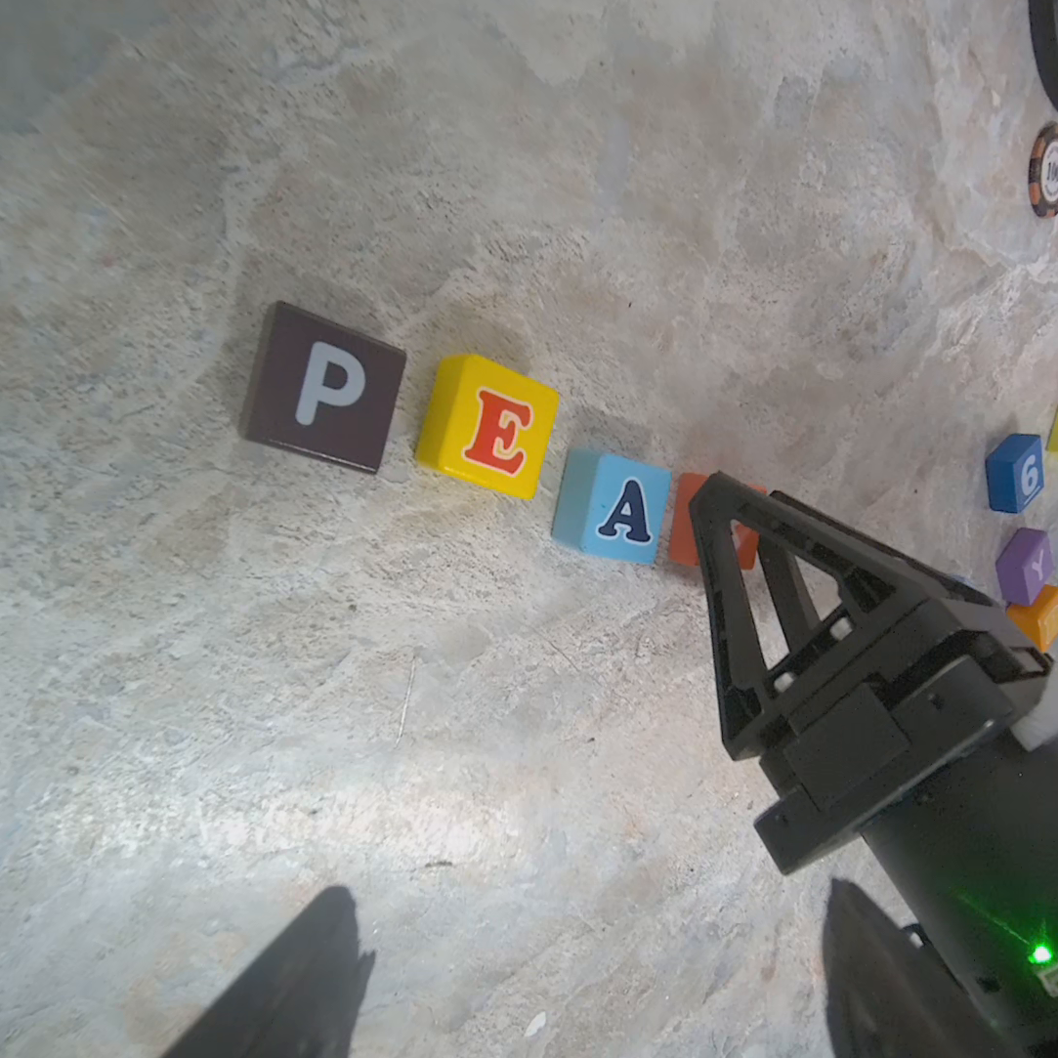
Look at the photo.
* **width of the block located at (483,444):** 3.2 centimeters.
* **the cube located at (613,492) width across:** 3.3 centimeters.
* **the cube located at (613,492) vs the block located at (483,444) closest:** The block.
